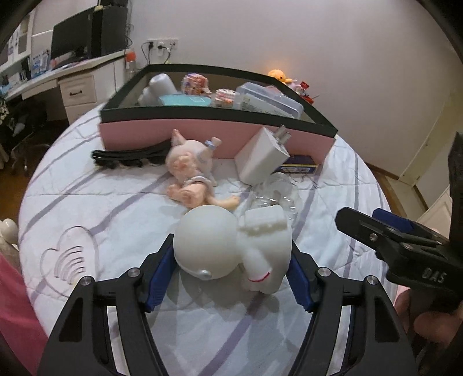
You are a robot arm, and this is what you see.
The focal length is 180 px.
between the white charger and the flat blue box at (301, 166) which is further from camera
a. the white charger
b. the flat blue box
b
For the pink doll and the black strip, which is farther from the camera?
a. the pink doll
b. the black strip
b
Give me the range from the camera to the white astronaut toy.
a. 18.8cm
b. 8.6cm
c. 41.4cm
b
